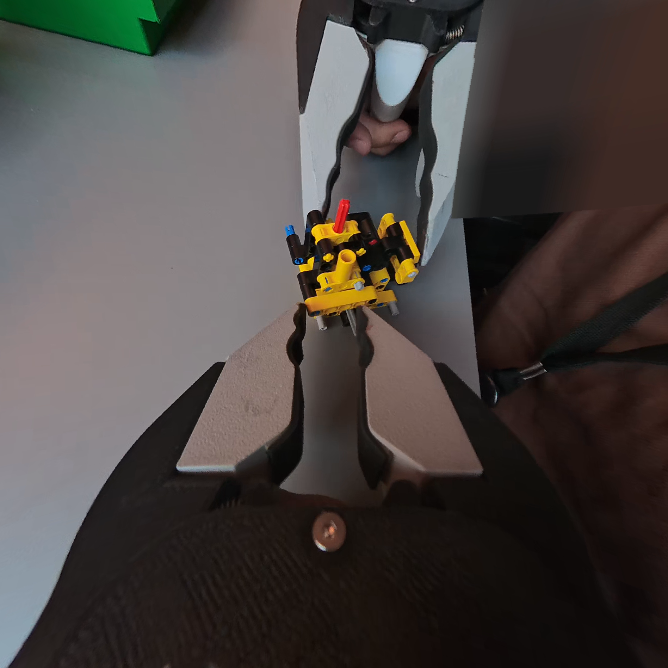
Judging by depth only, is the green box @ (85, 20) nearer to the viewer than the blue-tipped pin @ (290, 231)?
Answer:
no
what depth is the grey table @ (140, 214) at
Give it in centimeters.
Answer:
The camera is 18.1 cm from the grey table @ (140, 214).
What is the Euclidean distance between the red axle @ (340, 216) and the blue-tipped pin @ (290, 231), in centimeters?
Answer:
Roughly 3.7 cm.
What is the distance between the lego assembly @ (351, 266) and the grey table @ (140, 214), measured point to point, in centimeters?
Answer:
Straight line: 14.9 cm.
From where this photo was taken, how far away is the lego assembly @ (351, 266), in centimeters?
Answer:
Maybe 12.8 cm.
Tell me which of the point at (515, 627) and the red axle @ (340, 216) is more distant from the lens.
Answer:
The red axle @ (340, 216) sits farther back.
